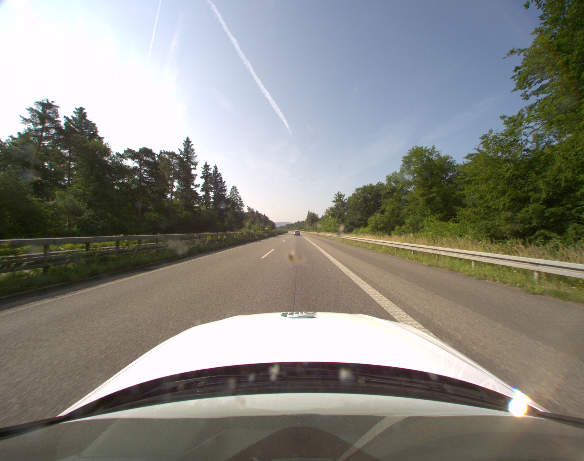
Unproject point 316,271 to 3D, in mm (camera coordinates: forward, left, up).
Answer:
(8185, -760, -1557)

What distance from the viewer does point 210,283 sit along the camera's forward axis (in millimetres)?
6586

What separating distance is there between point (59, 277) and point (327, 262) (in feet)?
30.3

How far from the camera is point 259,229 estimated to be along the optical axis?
143ft

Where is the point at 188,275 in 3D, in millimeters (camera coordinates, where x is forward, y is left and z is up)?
(7791, 3847, -1618)

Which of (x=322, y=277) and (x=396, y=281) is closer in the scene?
(x=396, y=281)

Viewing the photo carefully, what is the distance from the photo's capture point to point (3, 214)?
23380 mm

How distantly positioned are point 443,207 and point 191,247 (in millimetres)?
52490

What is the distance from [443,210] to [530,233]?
1259 inches

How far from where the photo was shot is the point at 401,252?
12.5m

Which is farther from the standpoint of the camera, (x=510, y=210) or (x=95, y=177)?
(x=95, y=177)

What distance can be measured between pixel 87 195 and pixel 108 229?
293 inches

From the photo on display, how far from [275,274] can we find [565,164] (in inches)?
832

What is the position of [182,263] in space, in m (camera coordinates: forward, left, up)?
(10.78, 5.60, -1.68)

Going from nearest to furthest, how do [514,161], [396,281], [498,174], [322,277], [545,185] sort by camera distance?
[396,281]
[322,277]
[545,185]
[514,161]
[498,174]

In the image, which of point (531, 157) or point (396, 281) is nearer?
point (396, 281)

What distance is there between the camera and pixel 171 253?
11.7 metres

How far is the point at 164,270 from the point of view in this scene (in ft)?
29.4

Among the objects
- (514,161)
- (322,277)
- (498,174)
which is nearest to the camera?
(322,277)

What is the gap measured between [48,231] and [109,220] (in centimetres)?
990

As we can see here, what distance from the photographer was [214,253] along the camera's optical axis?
15554 millimetres

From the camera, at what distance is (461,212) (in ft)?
67.0

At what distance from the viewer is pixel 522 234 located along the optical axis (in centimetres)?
1654
